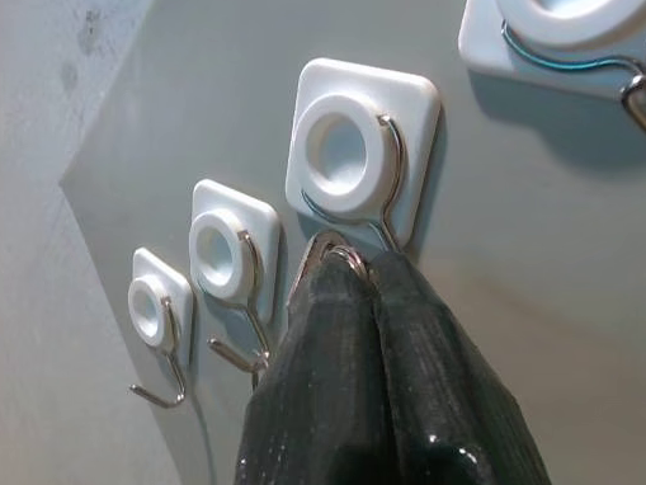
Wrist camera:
Which one is deeper in the image, the surface at [413, 424] or the surface at [118, 433]?

The surface at [118, 433]

Tell me which of the surface at [108, 318] and the surface at [192, 100] is more distant from the lens.

The surface at [108, 318]

As seen in the photo, which lies farther from the camera: the surface at [414, 119] or the surface at [198, 269]?

The surface at [198, 269]

